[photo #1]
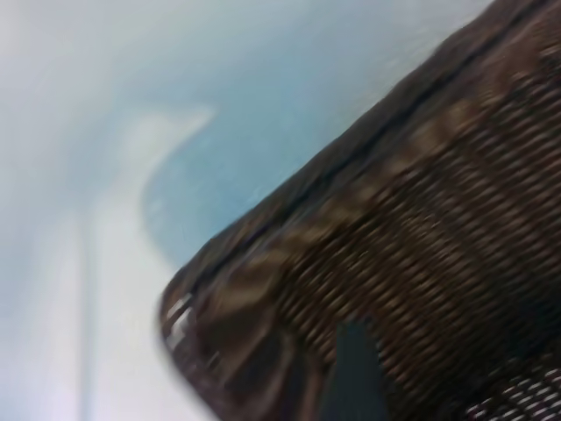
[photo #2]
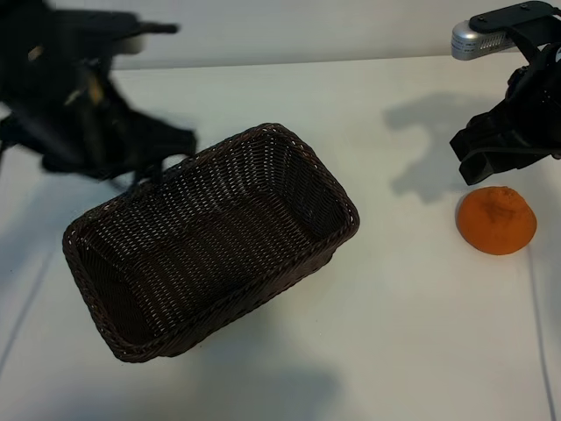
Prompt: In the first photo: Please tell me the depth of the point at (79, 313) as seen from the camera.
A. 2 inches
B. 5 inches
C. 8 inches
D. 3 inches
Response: C

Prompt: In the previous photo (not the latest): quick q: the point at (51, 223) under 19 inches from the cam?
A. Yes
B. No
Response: A

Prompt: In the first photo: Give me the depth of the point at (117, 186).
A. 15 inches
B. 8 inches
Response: B

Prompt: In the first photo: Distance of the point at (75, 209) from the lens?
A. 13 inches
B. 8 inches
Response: B

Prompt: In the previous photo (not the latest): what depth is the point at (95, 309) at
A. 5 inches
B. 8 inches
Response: B

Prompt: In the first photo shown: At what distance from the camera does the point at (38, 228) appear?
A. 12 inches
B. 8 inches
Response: B

